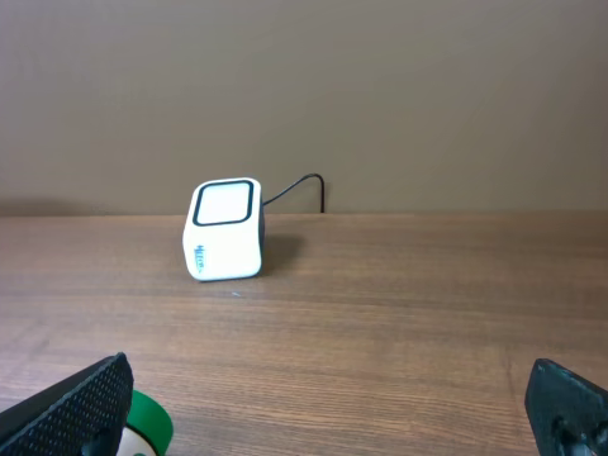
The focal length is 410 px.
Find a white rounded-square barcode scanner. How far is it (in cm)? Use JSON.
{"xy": [224, 228], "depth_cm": 48.2}
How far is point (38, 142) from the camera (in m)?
0.689
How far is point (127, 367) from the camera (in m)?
0.094
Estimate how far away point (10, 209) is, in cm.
77.0
